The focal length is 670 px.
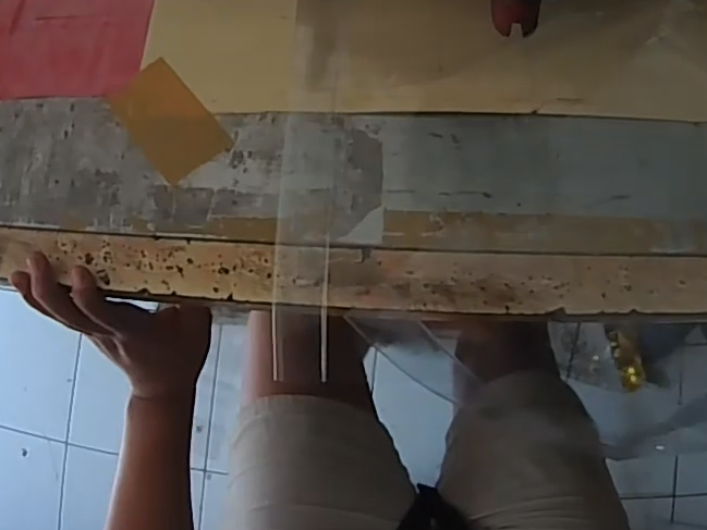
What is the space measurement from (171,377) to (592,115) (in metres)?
0.344

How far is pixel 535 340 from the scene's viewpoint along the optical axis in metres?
0.770

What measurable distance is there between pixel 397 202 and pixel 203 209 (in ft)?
0.375

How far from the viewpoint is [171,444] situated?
489 millimetres

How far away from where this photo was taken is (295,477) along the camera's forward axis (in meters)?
0.572

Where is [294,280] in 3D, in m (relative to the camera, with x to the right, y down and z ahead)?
(-0.033, 0.009, 0.380)

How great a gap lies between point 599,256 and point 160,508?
0.359 meters

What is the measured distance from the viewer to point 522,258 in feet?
1.229

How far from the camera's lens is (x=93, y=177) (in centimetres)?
40.0

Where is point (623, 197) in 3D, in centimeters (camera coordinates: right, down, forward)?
(15.9, -3.7, 37.1)

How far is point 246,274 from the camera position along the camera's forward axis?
0.382 m

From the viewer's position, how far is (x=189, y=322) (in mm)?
479

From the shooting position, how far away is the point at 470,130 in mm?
388

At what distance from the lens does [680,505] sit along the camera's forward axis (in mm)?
1130

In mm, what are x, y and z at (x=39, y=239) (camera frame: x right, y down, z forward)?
(-200, -12, 396)
